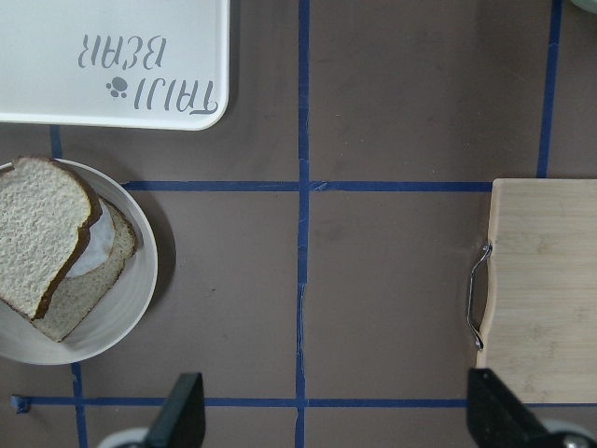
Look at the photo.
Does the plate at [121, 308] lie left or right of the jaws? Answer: left
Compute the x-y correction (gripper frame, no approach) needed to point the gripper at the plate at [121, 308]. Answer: 195 millimetres to the left, then 53 millimetres down
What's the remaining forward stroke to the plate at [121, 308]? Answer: about 276 millimetres
